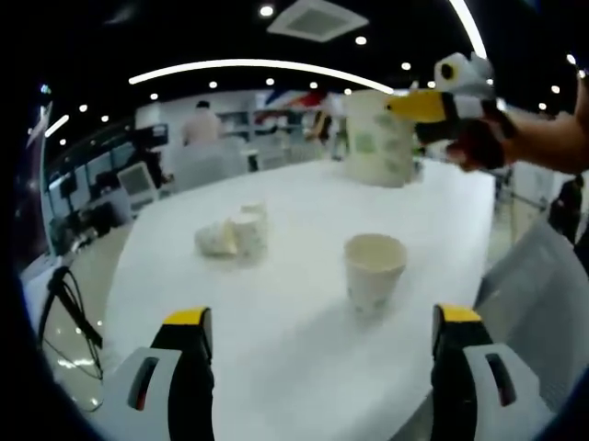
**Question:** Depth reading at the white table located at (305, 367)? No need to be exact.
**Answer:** ~0.17 m

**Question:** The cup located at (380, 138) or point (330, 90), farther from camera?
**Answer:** Point (330, 90)

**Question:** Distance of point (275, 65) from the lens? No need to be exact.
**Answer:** ~2.92 m

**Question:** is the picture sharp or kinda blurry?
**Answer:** it's pretty blurry, with soft edges and dark corners from the wide lens.

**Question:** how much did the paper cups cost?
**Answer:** can't tell from a photo

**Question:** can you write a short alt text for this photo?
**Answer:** a wide-angle view from a gripper over a white table with paper cups, while someone's hand holds another gripper-like device on the right.

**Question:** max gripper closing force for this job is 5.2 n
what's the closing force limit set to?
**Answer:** 5.2 n

